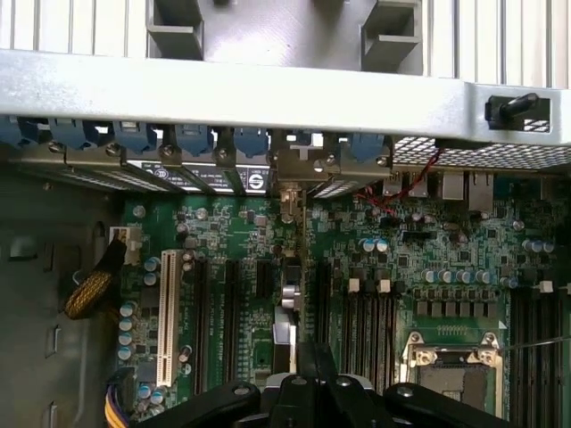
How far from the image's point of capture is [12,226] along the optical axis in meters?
0.141

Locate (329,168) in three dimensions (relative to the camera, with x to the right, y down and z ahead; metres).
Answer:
(0.017, -0.019, 0.136)

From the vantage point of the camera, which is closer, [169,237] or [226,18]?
[169,237]

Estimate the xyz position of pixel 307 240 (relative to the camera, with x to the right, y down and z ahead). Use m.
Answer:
(0.016, 0.015, 0.245)

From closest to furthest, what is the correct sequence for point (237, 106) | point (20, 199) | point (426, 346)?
point (237, 106) → point (20, 199) → point (426, 346)

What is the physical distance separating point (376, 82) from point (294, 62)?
7.51 inches

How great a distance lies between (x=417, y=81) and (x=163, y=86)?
0.220 feet

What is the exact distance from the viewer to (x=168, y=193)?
240 mm

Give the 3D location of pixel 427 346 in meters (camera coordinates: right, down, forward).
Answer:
(0.100, 0.090, 0.245)

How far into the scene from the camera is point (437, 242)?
25.1 cm

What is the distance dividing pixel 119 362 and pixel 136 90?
203 mm

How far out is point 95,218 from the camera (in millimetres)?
212

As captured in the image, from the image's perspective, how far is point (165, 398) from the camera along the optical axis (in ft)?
0.761

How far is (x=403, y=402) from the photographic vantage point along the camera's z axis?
97mm

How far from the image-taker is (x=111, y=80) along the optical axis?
0.289 ft

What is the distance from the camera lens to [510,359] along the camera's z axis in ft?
0.825

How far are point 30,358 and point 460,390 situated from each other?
262 mm

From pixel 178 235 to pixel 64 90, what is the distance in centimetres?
15.9

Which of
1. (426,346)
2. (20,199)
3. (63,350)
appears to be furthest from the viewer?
(426,346)

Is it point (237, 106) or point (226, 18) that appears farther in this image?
point (226, 18)

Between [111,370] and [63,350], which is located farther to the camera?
[111,370]

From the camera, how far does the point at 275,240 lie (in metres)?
0.243

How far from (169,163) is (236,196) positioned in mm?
112
